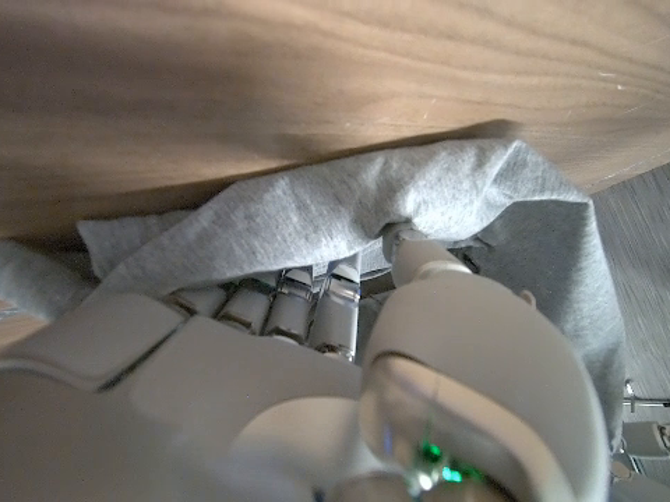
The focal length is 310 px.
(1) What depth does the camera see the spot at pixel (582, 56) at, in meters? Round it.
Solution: 0.14 meters
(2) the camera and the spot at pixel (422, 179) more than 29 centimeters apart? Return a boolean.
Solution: false
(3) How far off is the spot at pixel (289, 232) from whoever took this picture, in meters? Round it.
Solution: 0.11 meters
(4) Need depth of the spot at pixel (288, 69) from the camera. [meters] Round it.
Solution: 0.08 meters
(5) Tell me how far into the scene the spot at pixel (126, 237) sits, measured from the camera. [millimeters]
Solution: 102 millimeters
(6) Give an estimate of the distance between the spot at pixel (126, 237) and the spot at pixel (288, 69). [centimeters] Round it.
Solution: 7 centimeters
